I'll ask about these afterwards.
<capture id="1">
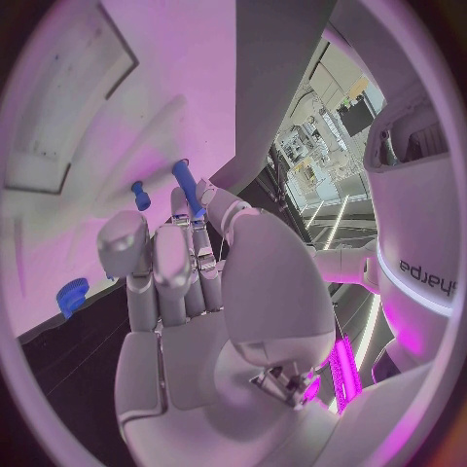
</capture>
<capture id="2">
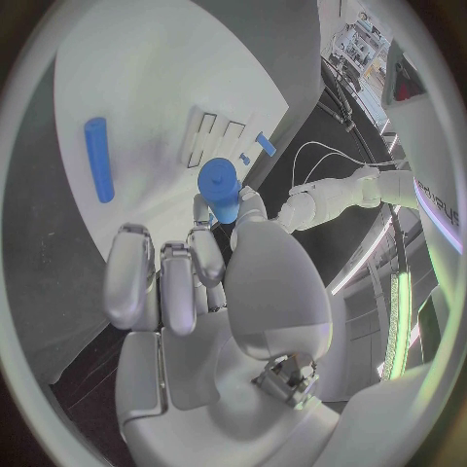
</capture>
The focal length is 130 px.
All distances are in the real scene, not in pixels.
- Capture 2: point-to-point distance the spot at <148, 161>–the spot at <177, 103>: 50 mm
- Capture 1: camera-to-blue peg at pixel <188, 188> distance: 129 mm
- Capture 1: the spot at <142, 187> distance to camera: 114 mm
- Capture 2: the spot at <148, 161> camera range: 103 mm
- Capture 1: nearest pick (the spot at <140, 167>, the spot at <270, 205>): The spot at <140, 167>
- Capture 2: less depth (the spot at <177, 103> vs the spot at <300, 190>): The spot at <177, 103>
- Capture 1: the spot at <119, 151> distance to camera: 65 mm
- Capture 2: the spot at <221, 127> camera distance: 128 mm
